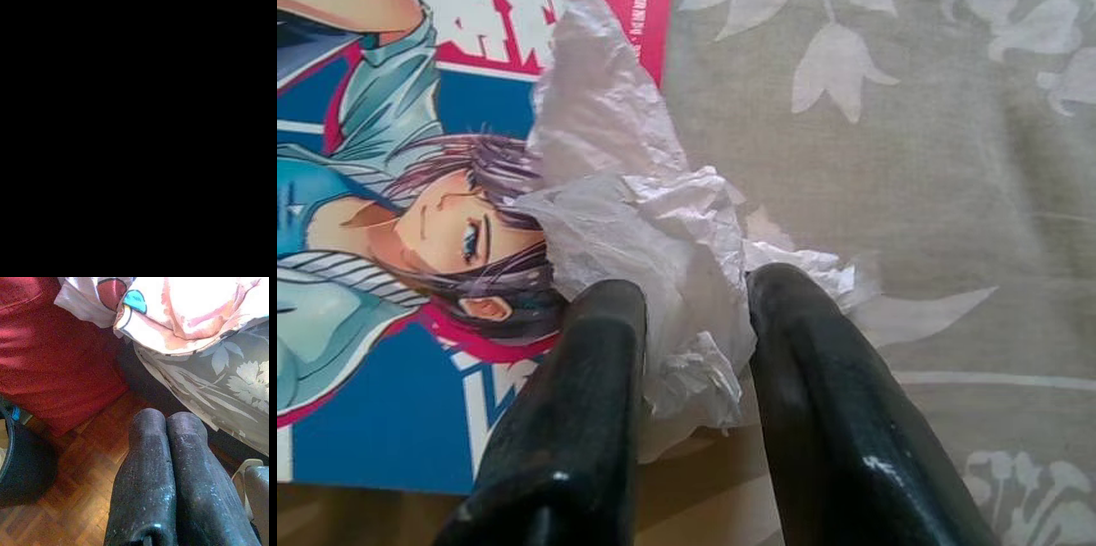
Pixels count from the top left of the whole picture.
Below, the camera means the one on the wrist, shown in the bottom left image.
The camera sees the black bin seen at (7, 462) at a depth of twenty-one inches.
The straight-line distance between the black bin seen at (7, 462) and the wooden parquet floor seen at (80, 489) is twelve inches.
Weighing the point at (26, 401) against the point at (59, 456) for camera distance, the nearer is the point at (26, 401).
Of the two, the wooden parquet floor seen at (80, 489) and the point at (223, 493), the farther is the wooden parquet floor seen at (80, 489).
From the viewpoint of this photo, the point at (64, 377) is twenty-five inches away.
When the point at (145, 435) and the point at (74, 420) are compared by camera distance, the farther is the point at (74, 420).
